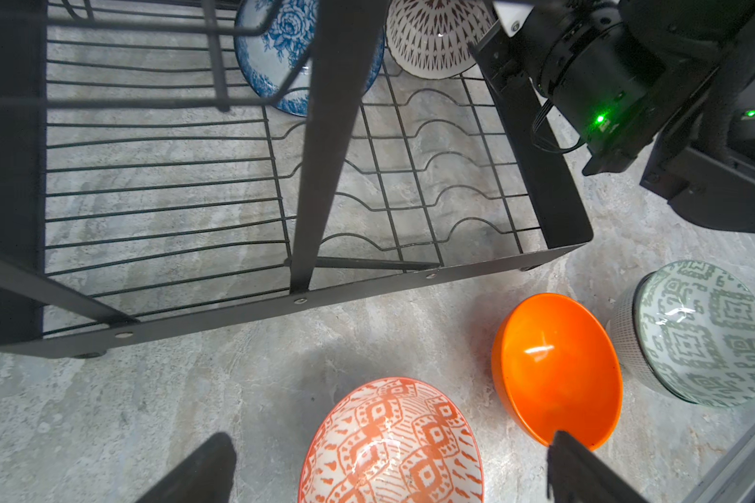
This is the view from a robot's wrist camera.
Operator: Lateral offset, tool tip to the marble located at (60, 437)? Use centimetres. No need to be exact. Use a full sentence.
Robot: To be in line with the marble located at (60, 437), the fingertips should slide 20 cm left.
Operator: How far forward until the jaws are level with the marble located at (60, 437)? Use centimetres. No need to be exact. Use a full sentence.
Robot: Depth-wise, along the approach, the marble located at (60, 437) lies in front of the fingers by 8 cm.
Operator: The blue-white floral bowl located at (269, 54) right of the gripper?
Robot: no
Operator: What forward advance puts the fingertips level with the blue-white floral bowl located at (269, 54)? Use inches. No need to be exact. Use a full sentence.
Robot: The approach depth from the fingertips to the blue-white floral bowl located at (269, 54) is about 10 in.
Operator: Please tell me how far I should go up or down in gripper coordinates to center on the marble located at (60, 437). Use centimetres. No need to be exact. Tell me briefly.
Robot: The gripper should go 9 cm down.
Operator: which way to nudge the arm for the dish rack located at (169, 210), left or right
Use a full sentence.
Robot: Horizontally, the dish rack located at (169, 210) is offset from the gripper to the left.
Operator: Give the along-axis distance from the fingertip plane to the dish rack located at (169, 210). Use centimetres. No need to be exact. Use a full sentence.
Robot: The approach-axis offset between the TCP and the dish rack located at (169, 210) is 19 cm.
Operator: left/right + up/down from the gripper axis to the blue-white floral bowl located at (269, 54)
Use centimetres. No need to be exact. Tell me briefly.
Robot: Move the gripper 10 cm left and 11 cm up.
